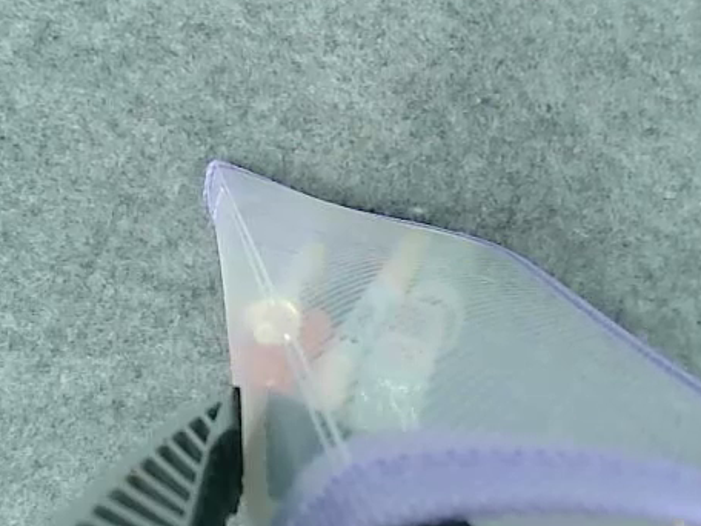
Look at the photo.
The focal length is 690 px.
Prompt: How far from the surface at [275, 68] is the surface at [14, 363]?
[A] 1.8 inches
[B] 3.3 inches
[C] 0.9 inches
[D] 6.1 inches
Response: [D]

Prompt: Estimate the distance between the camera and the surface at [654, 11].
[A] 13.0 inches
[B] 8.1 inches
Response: [A]

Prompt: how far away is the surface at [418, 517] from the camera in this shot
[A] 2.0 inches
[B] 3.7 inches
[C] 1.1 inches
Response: [B]

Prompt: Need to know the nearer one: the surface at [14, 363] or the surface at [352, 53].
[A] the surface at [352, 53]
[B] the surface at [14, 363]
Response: [B]

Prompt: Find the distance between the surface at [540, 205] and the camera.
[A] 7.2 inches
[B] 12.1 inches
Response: [B]

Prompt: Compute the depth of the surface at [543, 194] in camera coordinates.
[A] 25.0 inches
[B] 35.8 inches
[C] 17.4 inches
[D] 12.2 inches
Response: [D]

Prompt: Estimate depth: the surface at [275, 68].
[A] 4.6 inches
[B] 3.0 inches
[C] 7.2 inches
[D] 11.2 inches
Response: [D]

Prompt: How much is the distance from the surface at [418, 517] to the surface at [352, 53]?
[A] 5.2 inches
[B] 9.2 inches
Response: [B]

